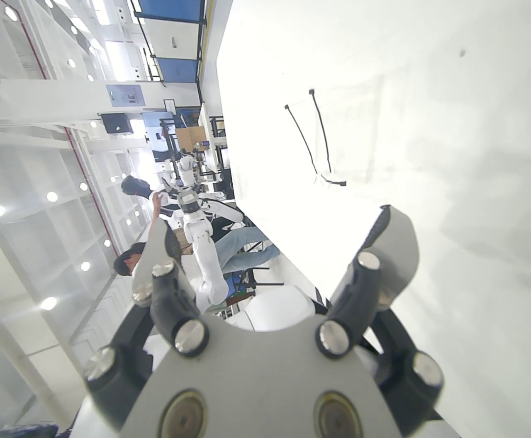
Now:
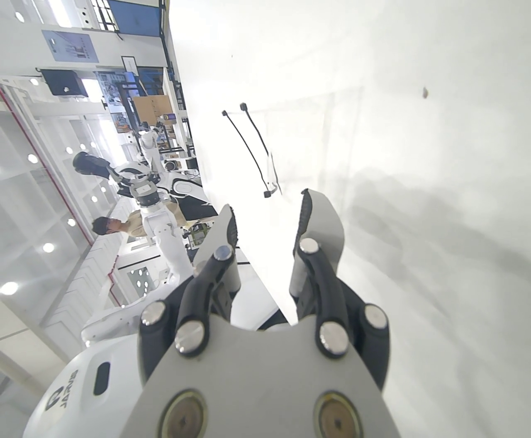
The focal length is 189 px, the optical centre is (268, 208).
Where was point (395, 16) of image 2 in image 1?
[436, 10]
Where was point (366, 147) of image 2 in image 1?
[419, 103]
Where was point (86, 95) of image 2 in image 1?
[132, 132]
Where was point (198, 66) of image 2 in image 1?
[247, 89]
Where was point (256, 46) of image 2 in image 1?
[312, 58]
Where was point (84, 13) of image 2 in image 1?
[136, 70]
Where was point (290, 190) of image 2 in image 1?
[342, 165]
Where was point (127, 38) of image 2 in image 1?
[169, 85]
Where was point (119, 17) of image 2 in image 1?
[164, 70]
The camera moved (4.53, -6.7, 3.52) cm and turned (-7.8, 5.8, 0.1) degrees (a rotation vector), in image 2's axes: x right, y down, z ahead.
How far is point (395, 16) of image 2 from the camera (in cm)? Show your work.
Same point in image 1: (436, 10)
Lens distortion: small
Without the rotation = (436, 10) rotated by (7.8, -5.8, -0.1) degrees = (428, -31)
Parallax in y = -31 - 16 = -47 px
Pixels from centre = -31 - 208 = -239 px
Depth = (focal length · move down - pixels from centre · move ahead) / parallax = (189 · (-6.7) - (-239) · 3.52) / (-47) = (-1266.3 - (-841.28)) / (-47) = -425.02 / (-47) = 9.0 cm
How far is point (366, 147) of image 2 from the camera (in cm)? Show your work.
Same point in image 1: (419, 103)
Lens distortion: small
Without the rotation = (419, 103) rotated by (7.8, -5.8, -0.1) degrees = (401, 76)
Parallax in y = 76 - 147 = -71 px
Pixels from centre = 76 - 208 = -132 px
Depth = (focal length · move down - pixels from centre · move ahead) / parallax = (189 · (-6.7) - (-132) · 3.52) / (-71) = (-1266.3 - (-464.64)) / (-71) = -801.66 / (-71) = 11.3 cm
